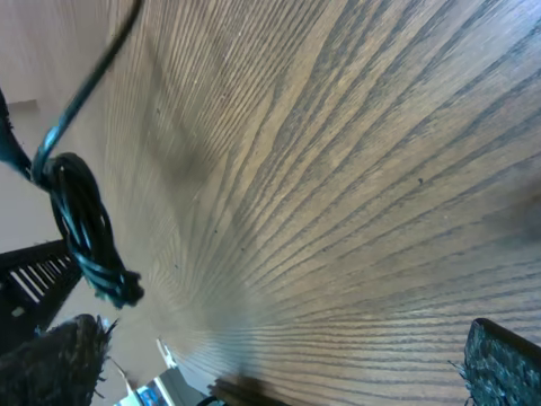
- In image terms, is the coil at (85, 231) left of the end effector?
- Yep.
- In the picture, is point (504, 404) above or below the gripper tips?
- In the picture, point (504, 404) is below the gripper tips.
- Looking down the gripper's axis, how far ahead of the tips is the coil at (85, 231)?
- Looks like 0.109 m.
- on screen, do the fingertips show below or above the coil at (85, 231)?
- In the photo, the fingertips are below the coil at (85, 231).
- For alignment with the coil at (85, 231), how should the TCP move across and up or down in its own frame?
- The gripper should go 0.117 m to the left and 0.031 m down.
